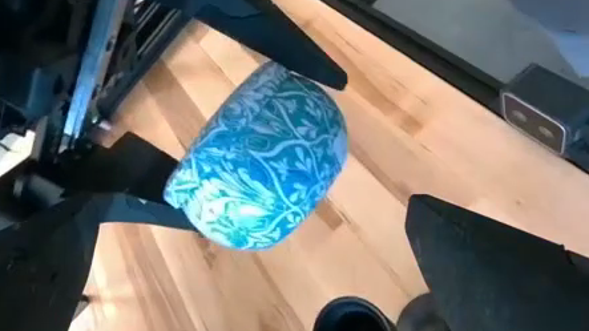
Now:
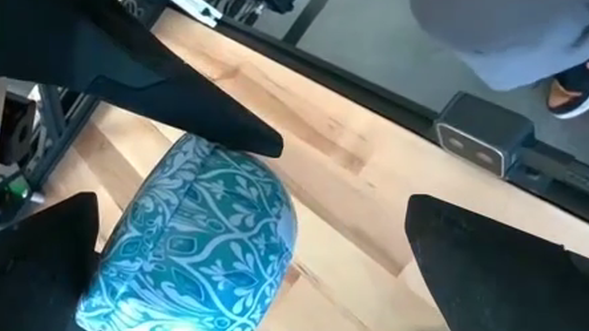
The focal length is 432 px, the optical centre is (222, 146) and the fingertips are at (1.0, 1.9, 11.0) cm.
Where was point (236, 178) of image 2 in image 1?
[306, 100]
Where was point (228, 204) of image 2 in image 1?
[297, 118]
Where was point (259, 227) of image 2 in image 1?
[319, 140]
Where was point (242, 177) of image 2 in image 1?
[311, 100]
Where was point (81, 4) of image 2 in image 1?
out of view
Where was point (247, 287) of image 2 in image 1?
[303, 183]
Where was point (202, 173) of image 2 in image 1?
[280, 92]
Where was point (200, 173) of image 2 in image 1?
[278, 91]
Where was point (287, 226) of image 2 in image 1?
[341, 145]
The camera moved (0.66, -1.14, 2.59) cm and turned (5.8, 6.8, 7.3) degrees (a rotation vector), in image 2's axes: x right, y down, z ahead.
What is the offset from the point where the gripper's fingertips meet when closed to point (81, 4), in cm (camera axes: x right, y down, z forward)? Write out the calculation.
In image 1: out of view, so can't triangulate
Depth ≈ 9.8 cm
Right of the camera = (x − centre x) × depth ÷ focal length = (81 − 222) × 9.8 ÷ 432 = -3.2 cm
Down from the camera = (y − centre y) × depth ÷ focal length = (4 − 146) × 9.8 ÷ 432 = -3.2 cm
Offset = (right, down, depth) − fingertips = (-3.2, -3.2, 9.8) − (1.0, 1.9, 11.0) = (-4.2, -5.1, -1.2) cm
Between the fingers? no
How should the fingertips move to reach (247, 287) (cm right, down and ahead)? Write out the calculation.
In image 1: (303, 183)
Lens distortion: small
Without the rotation = (303, 183) rotated by (-5.8, -6.8, -7.3) degrees = (258, 219)
Shift in y = 219 − 287 = -68 px
Pixels from centre = 219 − 146 = 73 px
Depth = (focal length × move down − pixels from centre × move ahead) ÷ shift = (432 × (-1.14) − 73 × 2.59) ÷ (-68) = (-492.48 − 189.07) ÷ (-68) = -681.55 ÷ (-68) = 10.0 cm
Right of the camera = (x − centre x) × depth ÷ focal length = (247 − 222) × 10.0 ÷ 432 = 0.6 cm
Down from the camera = (y − centre y) × depth ÷ focal length = (287 − 146) × 10.0 ÷ 432 = 3.3 cm
Offset = (right, down, depth) − fingertips = (0.6, 3.3, 10.0) − (1.0, 1.9, 11.0) = (-0.4, 1.4, -1.0) cm
Between the fingers? yes
